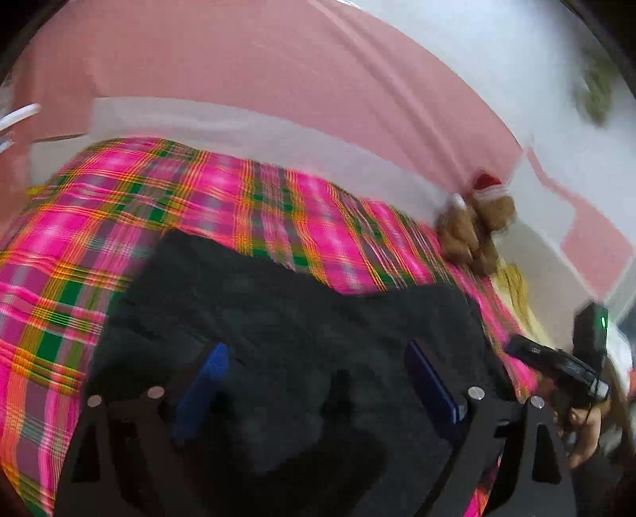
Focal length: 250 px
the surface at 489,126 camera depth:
681 millimeters
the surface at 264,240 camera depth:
434 millimeters
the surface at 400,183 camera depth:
830 millimeters
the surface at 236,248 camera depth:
386 millimeters
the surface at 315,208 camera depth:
607 millimeters
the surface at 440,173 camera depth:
818 millimeters
